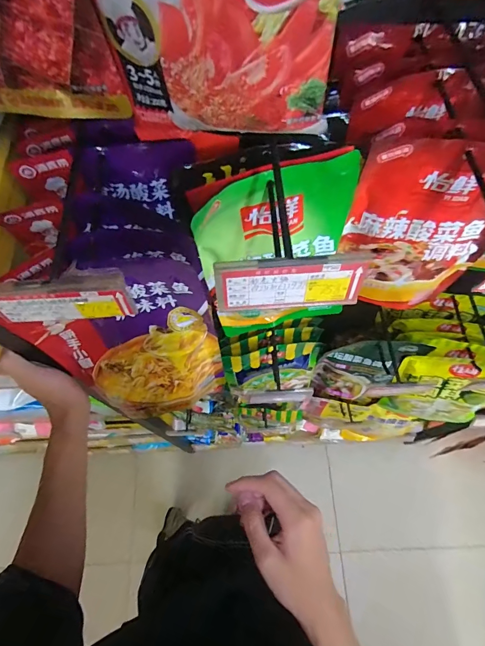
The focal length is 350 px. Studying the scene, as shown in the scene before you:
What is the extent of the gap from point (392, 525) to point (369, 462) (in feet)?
1.084

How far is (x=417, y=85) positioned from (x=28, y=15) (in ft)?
1.207

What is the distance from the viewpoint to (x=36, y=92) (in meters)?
0.267

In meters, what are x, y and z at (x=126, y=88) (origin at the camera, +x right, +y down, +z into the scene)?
(-0.082, -0.164, 0.254)

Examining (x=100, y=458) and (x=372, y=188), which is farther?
(x=100, y=458)

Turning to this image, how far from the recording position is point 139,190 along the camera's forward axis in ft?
1.269

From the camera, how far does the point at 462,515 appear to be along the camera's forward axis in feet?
4.961

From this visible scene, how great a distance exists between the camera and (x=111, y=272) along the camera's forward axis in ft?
0.767

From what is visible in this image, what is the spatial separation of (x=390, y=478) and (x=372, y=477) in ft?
0.267

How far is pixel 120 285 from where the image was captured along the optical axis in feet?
0.788

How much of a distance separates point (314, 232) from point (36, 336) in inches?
12.43

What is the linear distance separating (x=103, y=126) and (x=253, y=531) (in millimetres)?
424

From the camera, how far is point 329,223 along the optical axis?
399 millimetres

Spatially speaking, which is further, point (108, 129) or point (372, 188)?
point (372, 188)

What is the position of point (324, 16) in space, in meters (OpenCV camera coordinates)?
(0.046, -0.170, 0.206)

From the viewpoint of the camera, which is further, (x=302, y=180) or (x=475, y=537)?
(x=475, y=537)

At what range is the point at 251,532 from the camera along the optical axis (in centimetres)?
32.7

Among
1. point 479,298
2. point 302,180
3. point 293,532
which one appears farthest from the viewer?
point 479,298

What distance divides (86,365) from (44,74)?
0.271m

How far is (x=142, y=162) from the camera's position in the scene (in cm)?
37.4

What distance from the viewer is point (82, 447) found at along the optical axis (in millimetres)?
423

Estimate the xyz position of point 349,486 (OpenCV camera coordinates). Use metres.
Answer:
(0.480, 0.742, 1.552)

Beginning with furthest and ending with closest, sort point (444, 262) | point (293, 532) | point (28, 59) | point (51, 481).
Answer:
1. point (444, 262)
2. point (51, 481)
3. point (293, 532)
4. point (28, 59)
